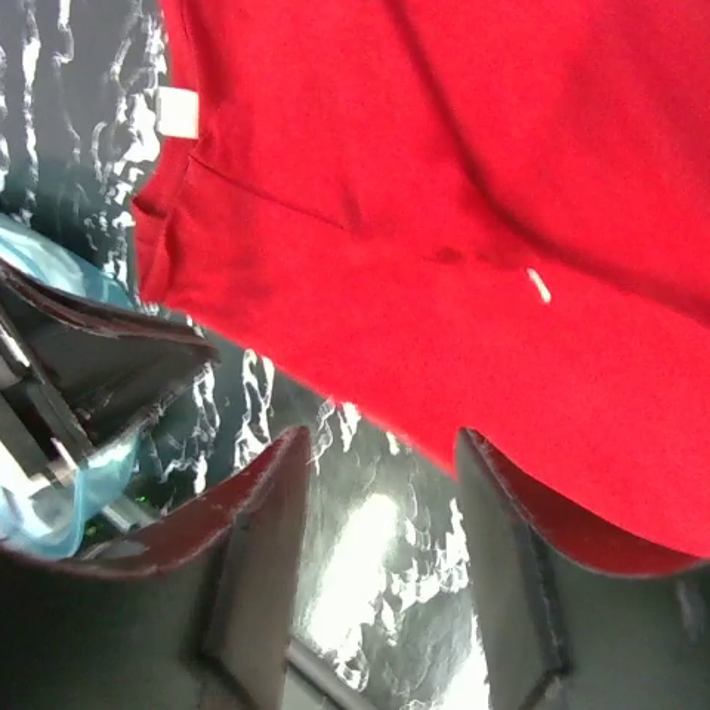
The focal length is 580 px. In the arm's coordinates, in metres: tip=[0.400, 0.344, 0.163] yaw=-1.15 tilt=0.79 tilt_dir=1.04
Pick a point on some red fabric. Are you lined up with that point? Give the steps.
Red fabric: at (397, 156)
Where the gripper would land, going straight down: (542, 333)
Offset right in the image ≈ -0.075 m
Offset up in the image ≈ 0.083 m
Image right, in the arm's axes = (cos(yaw), sin(yaw)) = (cos(-1.15), sin(-1.15)) = (0.408, -0.913)
Image up, in the arm's axes = (-sin(yaw), cos(yaw)) = (0.913, 0.408)
Move = offset right · image right + offset up · image up = -0.075 · (0.408, -0.913) + 0.083 · (0.913, 0.408) = (0.045, 0.102) m
Target = tip + move = (0.400, 0.344) + (0.045, 0.102) = (0.445, 0.446) m
Length of the move = √(0.045² + 0.102²) = 0.111 m
Lined up (within 0.02 m)? 0.111 ≥ 0.02, so no
